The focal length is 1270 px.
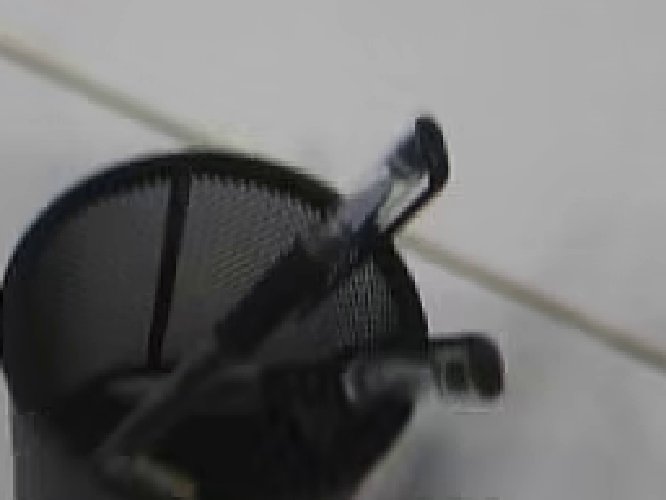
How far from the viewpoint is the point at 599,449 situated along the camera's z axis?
1.176 feet

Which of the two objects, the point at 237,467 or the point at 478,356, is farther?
the point at 237,467

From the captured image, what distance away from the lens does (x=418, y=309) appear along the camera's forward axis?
25.3 cm

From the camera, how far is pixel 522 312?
38.0 centimetres

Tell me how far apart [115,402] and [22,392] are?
101 mm

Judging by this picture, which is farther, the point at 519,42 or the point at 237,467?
the point at 519,42

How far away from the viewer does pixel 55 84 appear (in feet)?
1.296

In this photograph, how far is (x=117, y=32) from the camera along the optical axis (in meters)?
0.411

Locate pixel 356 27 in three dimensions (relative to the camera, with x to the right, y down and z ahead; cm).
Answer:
(0.8, -7.5, 42.9)

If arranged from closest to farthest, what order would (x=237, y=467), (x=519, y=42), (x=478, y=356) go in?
(x=478, y=356), (x=237, y=467), (x=519, y=42)

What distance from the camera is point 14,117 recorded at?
1.265 ft

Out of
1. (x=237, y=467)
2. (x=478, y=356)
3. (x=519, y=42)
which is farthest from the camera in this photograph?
(x=519, y=42)

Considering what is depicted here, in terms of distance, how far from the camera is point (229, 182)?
0.268 meters

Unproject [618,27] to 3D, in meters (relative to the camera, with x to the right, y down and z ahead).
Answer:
(0.098, -0.077, 0.450)

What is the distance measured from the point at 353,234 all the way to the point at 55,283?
64mm

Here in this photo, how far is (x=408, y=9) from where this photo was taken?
0.438m

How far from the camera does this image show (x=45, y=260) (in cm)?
25.2

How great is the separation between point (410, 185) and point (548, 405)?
0.452 ft

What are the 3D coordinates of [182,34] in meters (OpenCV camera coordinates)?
(-0.049, -0.070, 0.415)

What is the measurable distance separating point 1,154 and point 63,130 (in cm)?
2.1

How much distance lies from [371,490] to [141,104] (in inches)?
5.61

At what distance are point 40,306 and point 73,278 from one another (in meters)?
0.015
